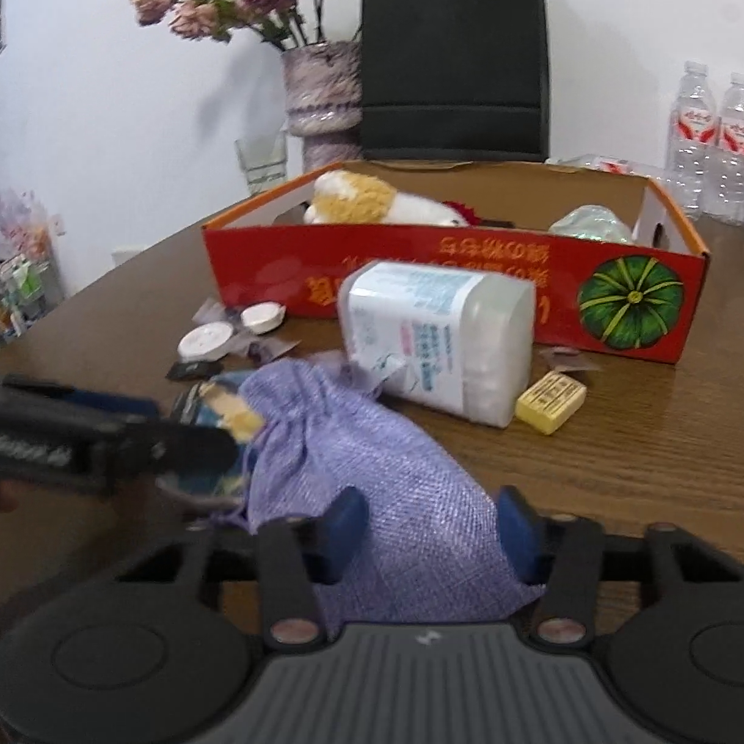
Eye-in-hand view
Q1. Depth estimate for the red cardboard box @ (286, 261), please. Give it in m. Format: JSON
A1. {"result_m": 0.285}

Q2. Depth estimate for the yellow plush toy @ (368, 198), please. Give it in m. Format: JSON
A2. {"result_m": 0.295}

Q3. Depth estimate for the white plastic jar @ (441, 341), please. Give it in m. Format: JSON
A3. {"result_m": 0.193}

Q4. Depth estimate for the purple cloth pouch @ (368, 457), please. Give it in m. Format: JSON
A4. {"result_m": 0.154}

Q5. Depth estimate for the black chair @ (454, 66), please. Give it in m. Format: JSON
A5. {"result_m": 0.487}

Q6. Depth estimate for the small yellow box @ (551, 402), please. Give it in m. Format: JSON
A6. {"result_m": 0.212}

